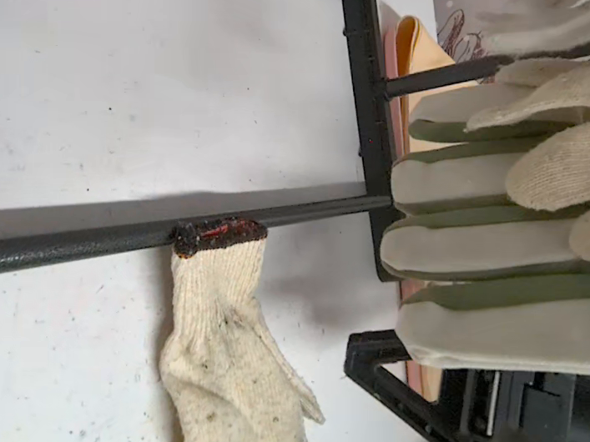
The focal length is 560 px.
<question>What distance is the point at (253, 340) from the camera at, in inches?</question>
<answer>12.7 in or so.</answer>
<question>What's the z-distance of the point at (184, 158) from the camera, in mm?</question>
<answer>I'd estimate 309 mm.</answer>
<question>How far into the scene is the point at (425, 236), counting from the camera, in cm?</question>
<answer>Looks like 26.3 cm.</answer>
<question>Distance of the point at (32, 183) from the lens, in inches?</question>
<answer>It's 8.9 in away.</answer>
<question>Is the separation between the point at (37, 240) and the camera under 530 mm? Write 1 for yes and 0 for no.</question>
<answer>1</answer>
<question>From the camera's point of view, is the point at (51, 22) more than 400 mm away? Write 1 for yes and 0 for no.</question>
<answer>0</answer>
